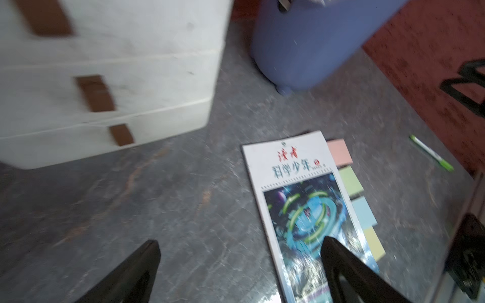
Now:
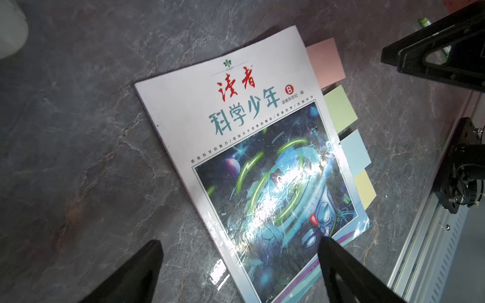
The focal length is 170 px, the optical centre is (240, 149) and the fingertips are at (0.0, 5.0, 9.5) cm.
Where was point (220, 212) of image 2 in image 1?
[273, 221]
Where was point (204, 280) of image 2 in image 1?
[259, 264]
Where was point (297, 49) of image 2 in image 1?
[321, 142]
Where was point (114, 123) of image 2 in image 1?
[229, 161]
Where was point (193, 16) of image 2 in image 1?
[268, 121]
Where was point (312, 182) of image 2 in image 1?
[331, 223]
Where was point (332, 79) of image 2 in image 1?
[343, 161]
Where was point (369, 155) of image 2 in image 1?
[376, 218]
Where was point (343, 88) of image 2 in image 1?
[352, 169]
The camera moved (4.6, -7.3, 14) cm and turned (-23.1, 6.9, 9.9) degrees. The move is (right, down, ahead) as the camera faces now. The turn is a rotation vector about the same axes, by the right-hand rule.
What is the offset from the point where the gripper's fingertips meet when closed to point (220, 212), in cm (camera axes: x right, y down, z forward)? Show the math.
In image 1: (273, 221)
Lens distortion: small
With the camera's turn undone = (273, 221) rotated by (23.1, -6.9, -9.9) degrees = (255, 144)
Parallax in y = 144 - 212 = -68 px
Pixels from centre = 144 - 149 = -5 px
Depth = (focal length × move down - pixels from centre × move ahead) / parallax = (170 × (-7.3) - (-5) × 14) / (-68) = (-1241 - (-70)) / (-68) = -1171 / (-68) = 17.2 cm
Right of the camera ≈ -2.1 cm
Down from the camera ≈ 5.9 cm
From the fingertips = (right, down, depth) - fingertips = (-2.1, 5.9, 17.2) - (0.0, 5.0, 9.5) = (-2.1, 0.9, 7.7) cm
Would closing now pinch that exact spot? no
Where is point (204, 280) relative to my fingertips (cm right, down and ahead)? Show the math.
In image 1: (259, 264)
Lens distortion: small
With the camera's turn undone = (259, 264) rotated by (23.1, -6.9, -9.9) degrees = (248, 179)
Parallax in y = 179 - 280 = -101 px
Pixels from centre = 179 - 149 = 30 px
Depth = (focal length × move down - pixels from centre × move ahead) / parallax = (170 × (-7.3) - 30 × 14) / (-101) = (-1241 - 420) / (-101) = -1661 / (-101) = 16.4 cm
Right of the camera ≈ -3.5 cm
Down from the camera ≈ 11.9 cm
From the fingertips = (right, down, depth) - fingertips = (-3.5, 11.9, 16.4) - (0.0, 5.0, 9.5) = (-3.5, 6.9, 6.9) cm
Would closing now pinch that exact spot? no
